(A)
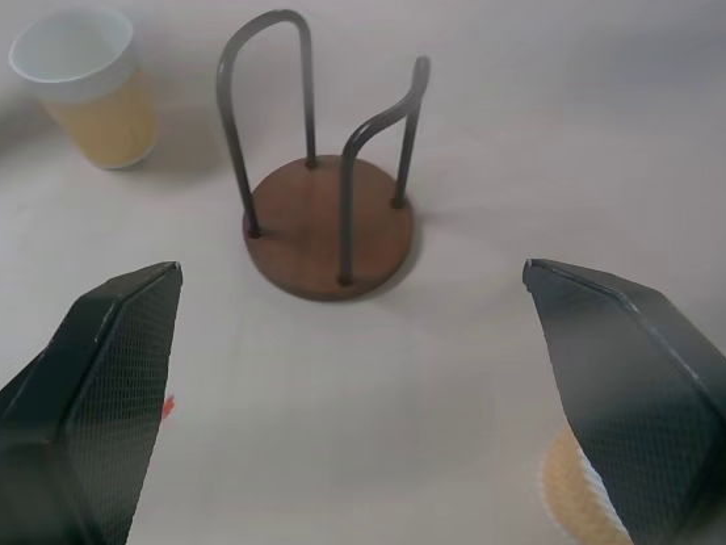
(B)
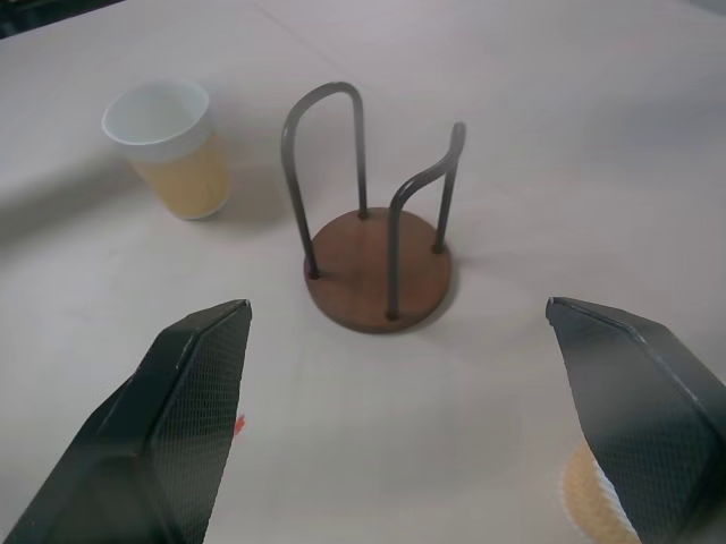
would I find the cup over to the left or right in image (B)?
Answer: left
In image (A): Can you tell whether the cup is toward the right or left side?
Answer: left
